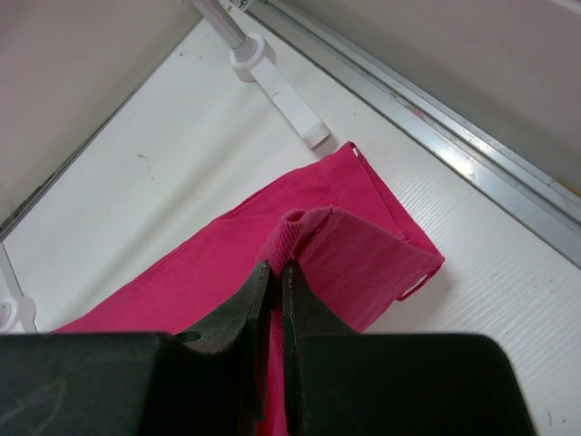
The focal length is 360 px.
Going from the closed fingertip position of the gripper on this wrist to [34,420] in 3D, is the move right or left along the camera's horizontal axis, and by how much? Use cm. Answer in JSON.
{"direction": "left", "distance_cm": 1.6}

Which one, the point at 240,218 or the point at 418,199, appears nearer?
the point at 418,199

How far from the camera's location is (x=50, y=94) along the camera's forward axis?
0.555m

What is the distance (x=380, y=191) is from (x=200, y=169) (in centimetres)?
24.5

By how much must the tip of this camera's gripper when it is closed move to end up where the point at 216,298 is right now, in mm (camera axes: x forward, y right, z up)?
(256, -80, -68)

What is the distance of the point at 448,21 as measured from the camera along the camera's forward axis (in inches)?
11.28

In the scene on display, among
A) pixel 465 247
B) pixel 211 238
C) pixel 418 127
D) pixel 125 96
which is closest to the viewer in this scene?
pixel 465 247

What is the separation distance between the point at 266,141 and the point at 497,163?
25.6 cm

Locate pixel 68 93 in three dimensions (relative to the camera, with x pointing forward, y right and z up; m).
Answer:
(0.569, -0.359, 0.204)

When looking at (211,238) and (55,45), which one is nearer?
(211,238)

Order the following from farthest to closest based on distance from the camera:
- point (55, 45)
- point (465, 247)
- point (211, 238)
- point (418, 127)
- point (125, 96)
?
point (125, 96) → point (55, 45) → point (211, 238) → point (418, 127) → point (465, 247)

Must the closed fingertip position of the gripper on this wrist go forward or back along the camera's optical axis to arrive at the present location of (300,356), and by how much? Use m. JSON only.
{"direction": "back", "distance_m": 0.116}

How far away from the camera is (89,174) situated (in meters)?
0.576

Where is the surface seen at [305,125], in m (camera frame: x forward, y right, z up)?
(0.407, 0.015, 0.107)

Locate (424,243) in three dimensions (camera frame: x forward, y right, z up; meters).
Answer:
(0.330, 0.122, -0.021)

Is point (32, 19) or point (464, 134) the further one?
point (32, 19)

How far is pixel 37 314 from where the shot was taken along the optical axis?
0.530 m

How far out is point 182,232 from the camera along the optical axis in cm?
45.9

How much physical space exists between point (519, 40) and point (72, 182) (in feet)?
2.064

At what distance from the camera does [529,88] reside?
0.272 metres

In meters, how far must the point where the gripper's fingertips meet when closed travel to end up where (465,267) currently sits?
0.233

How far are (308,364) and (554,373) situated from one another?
328 mm

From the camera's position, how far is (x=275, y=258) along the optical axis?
0.468ft

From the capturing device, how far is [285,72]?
0.464 meters

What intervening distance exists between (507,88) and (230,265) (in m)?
0.318

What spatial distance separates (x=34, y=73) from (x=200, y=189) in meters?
0.322

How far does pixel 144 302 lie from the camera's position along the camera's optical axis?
0.450 meters
